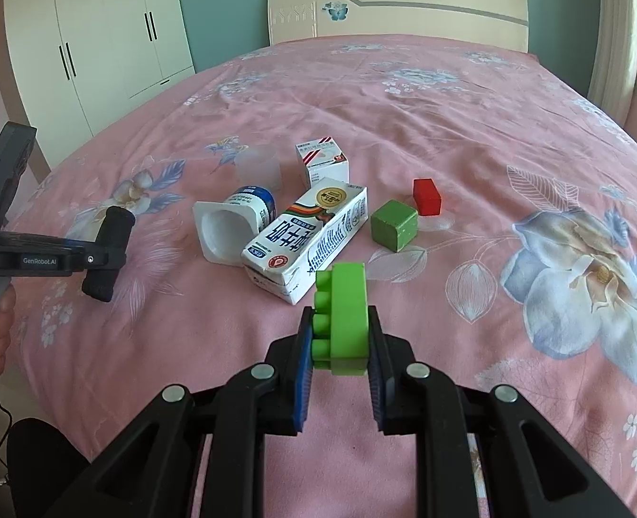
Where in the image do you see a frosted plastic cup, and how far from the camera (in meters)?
(257,165), 0.287 meters

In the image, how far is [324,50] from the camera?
1.157 m

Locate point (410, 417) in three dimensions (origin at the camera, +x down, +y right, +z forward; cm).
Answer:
(4.0, 2.2, 6.2)

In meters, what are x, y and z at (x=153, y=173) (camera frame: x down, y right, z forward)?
(-0.136, -0.272, 0.405)

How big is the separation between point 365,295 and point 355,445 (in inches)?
3.91

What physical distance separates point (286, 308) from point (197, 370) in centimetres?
8.2

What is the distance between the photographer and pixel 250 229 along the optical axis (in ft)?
0.767

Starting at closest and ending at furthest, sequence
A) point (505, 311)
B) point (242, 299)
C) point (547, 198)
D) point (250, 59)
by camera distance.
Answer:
point (505, 311), point (242, 299), point (547, 198), point (250, 59)

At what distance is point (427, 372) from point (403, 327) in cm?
12.3

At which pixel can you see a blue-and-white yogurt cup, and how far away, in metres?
(232, 224), 0.239 metres

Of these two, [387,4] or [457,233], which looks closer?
[457,233]

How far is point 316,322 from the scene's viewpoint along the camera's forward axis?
10.5 centimetres

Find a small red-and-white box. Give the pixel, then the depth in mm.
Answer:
[325, 163], 286 mm

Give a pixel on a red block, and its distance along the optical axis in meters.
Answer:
[426,196], 0.262 meters

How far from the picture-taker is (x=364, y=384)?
0.546 feet

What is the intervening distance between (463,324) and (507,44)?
2019 mm

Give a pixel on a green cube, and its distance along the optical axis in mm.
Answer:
(394, 224), 226 mm

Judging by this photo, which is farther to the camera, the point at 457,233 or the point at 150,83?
the point at 150,83

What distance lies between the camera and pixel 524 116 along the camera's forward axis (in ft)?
1.421

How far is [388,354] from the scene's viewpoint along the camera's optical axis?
0.273 feet

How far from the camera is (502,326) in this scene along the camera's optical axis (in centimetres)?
17.2

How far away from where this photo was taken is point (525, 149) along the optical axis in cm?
34.0

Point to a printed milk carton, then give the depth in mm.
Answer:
(306, 239), 223 mm
